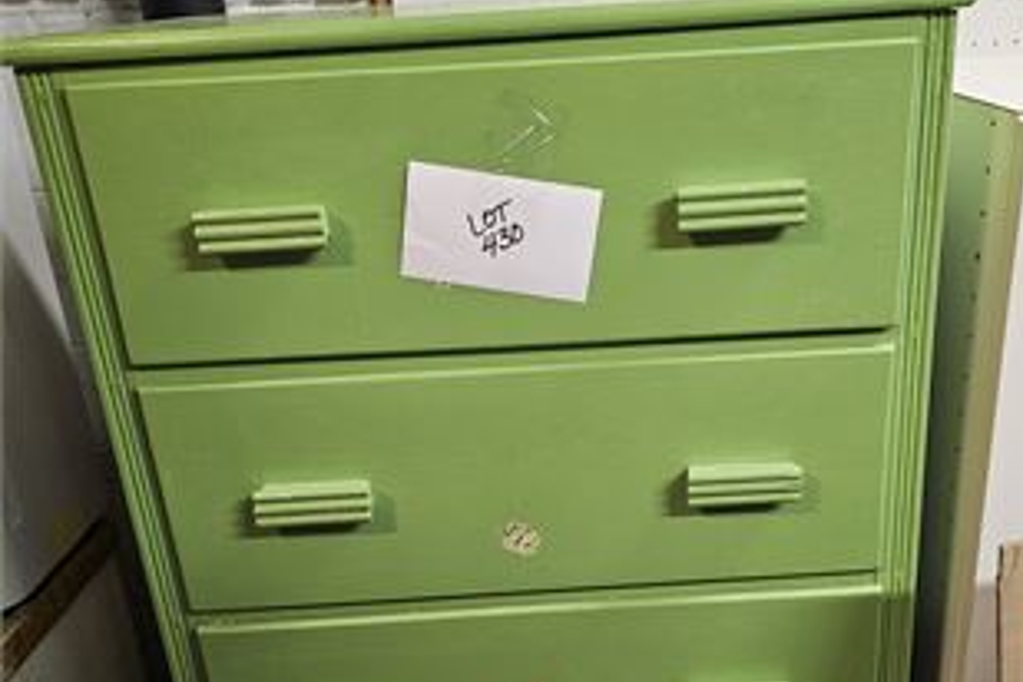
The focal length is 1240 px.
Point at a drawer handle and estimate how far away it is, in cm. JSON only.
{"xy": [259, 230], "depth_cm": 93.4}
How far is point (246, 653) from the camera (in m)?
1.07
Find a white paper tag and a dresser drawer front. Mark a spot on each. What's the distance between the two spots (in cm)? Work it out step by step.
White paper tag: at (498, 233), depth ≈ 95.0 cm
Dresser drawer front: at (617, 120), depth ≈ 92.4 cm
Difference across the image ≈ 12.1 cm
Depth difference = 95.0 − 92.4 = 2.6 cm
Distance = √(difference across the image² + depth difference²) = √(12.1² + 2.6²) = 12.4 cm
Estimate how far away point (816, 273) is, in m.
0.96
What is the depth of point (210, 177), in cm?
93.7
